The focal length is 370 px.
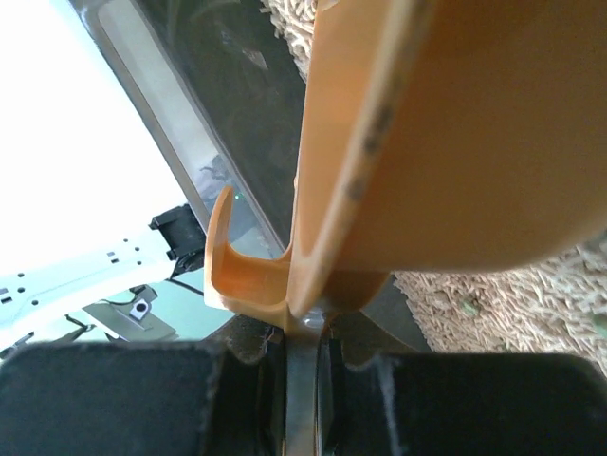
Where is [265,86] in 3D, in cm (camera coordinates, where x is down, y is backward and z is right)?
(-6.3, -16.4, -1.8)

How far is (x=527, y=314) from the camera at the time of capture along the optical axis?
0.410 feet

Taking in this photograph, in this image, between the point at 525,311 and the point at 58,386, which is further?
the point at 525,311

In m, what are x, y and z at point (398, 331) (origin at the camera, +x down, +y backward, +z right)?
(0.061, -0.220, 0.055)

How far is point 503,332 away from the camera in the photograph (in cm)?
14.8

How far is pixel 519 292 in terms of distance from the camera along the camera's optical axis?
0.396 ft

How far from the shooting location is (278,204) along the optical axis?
17.7 cm

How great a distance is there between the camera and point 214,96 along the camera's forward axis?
0.507 feet

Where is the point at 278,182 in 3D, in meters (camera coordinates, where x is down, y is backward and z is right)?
(-0.021, -0.174, -0.013)

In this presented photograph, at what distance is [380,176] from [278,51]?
0.12 meters

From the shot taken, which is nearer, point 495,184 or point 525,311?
point 495,184

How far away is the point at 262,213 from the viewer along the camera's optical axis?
0.584ft

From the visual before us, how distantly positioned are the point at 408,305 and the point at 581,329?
0.364 feet

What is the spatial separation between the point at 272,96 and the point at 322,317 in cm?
11.3

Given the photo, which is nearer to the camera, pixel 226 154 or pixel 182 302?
pixel 226 154

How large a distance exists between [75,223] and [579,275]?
2.746ft

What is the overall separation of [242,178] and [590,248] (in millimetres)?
129

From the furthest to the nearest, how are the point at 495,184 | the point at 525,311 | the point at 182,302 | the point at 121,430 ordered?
the point at 182,302 > the point at 525,311 > the point at 495,184 > the point at 121,430

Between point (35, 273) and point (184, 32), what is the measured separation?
14.83 inches

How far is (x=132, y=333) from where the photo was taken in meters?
0.88

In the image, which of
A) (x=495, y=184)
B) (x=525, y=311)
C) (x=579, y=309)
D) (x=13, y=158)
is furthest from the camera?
(x=13, y=158)

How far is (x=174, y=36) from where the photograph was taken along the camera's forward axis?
0.472ft

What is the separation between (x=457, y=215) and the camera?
0.217ft
